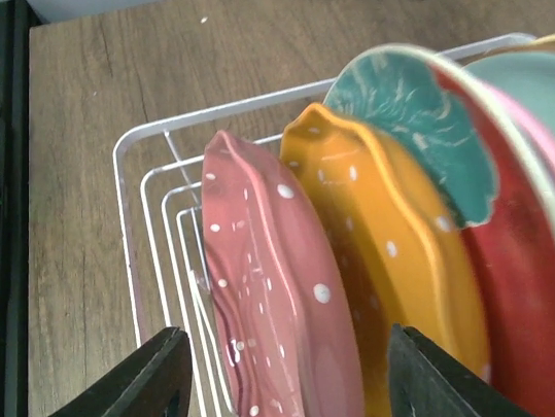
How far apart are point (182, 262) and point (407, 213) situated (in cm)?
23.9

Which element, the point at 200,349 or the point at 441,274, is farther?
the point at 200,349

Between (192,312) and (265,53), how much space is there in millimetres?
290

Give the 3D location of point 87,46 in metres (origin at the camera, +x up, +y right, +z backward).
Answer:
(0.186, -0.219, -0.460)

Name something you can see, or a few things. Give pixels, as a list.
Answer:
- scalloped dotted pink plate (274, 310)
- dotted orange plate (387, 238)

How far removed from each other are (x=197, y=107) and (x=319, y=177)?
0.225 m

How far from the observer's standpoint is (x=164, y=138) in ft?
1.301

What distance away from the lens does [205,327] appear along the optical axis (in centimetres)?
31.1

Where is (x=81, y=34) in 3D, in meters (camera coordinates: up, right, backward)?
(0.205, -0.230, -0.469)

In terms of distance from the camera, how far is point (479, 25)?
1.486 ft

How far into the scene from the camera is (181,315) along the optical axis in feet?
1.042

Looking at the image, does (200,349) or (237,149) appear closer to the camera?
(237,149)

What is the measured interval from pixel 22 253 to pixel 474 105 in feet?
1.195

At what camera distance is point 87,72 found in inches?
17.38

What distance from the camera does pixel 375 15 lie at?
18.33 inches

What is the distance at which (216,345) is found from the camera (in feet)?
0.997

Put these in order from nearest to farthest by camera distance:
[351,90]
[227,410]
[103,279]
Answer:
[351,90]
[227,410]
[103,279]

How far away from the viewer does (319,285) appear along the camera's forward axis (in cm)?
13.2
